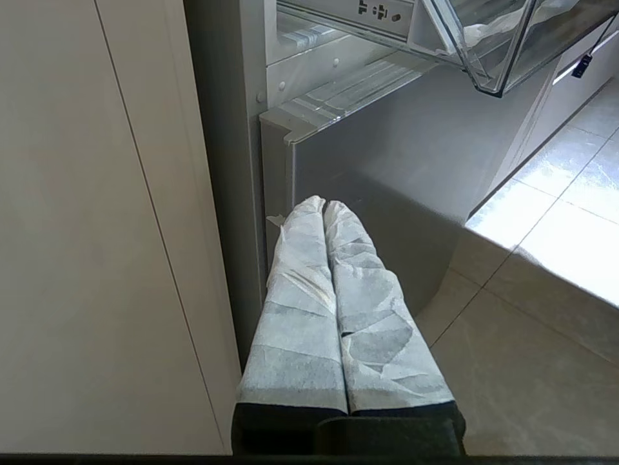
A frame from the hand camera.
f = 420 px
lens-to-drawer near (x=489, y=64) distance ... 16.6 in.
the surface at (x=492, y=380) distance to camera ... 38.3 in.
